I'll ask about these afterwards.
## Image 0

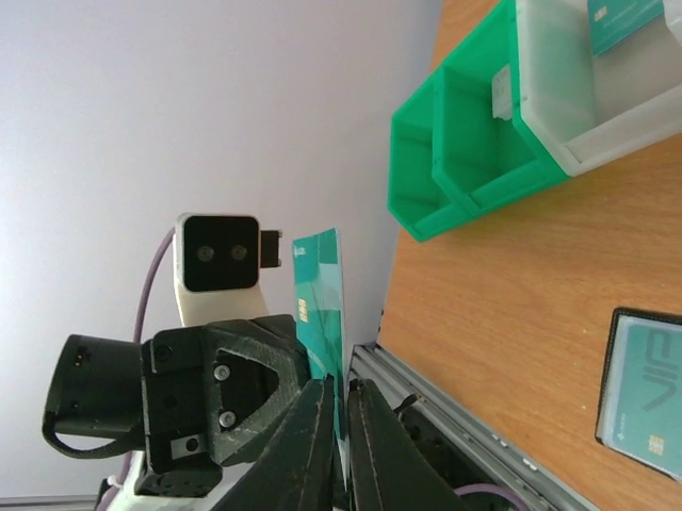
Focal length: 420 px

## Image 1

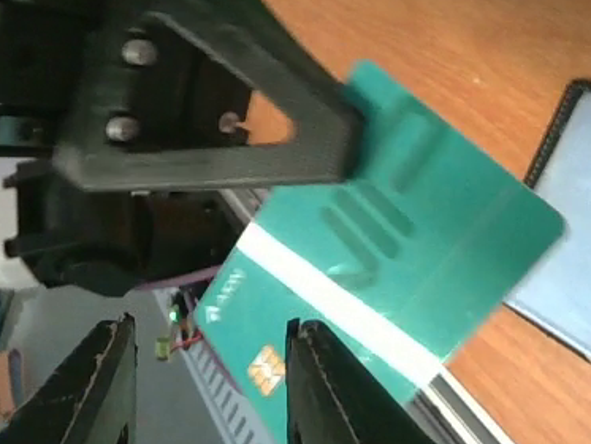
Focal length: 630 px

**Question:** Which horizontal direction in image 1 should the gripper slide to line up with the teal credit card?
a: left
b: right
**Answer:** b

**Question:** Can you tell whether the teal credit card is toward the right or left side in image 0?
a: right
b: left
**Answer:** a

